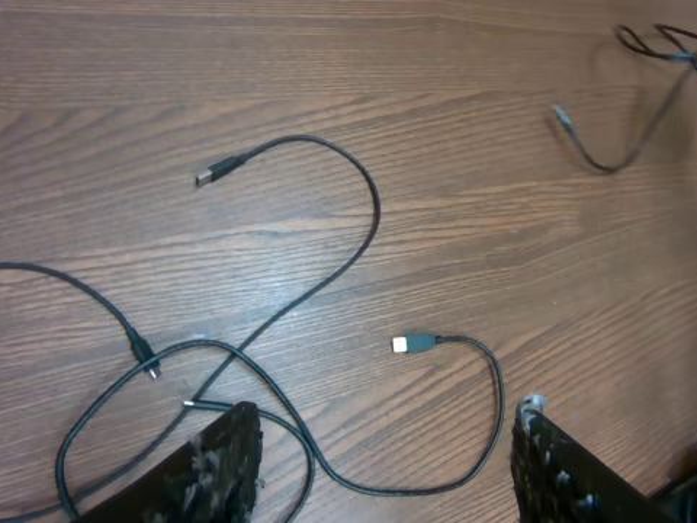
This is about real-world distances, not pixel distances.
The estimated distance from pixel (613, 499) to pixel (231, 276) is 371 mm.
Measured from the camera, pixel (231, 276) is 404 mm away.
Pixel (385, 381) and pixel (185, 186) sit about 241 mm from each other.
